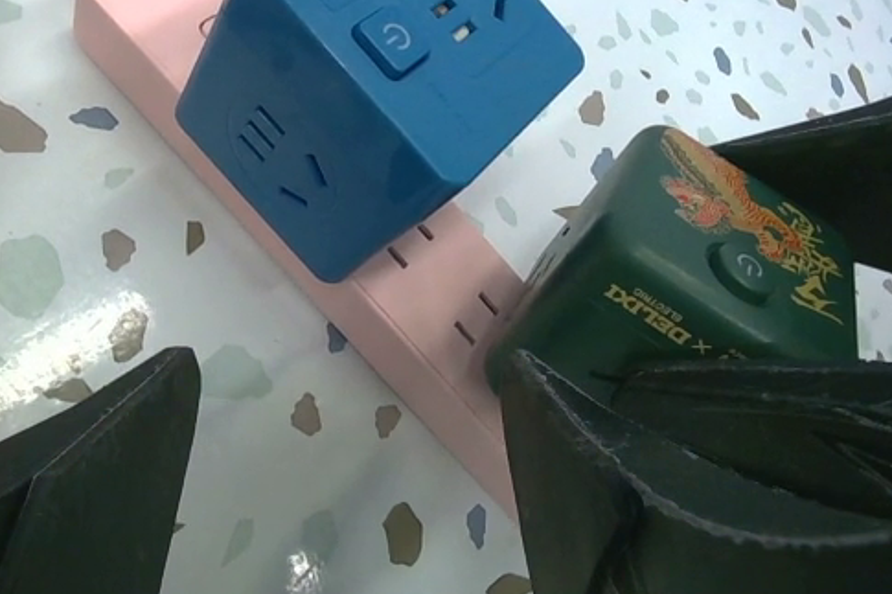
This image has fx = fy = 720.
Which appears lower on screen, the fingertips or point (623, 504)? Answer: Point (623, 504)
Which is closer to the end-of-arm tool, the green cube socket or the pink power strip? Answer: pink power strip
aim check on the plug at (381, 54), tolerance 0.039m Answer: No
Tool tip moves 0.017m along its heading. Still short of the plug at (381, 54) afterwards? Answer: Yes
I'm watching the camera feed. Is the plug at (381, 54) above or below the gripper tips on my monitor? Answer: Above
